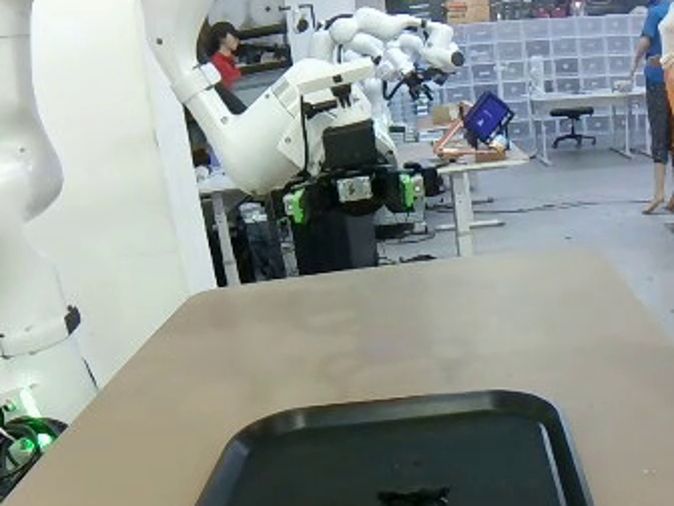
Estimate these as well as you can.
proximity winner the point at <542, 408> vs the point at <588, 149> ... the point at <542, 408>
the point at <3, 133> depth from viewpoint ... 2.8 feet
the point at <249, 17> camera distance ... 19.6 feet
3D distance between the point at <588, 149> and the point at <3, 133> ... 19.2 feet
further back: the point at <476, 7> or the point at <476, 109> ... the point at <476, 7>
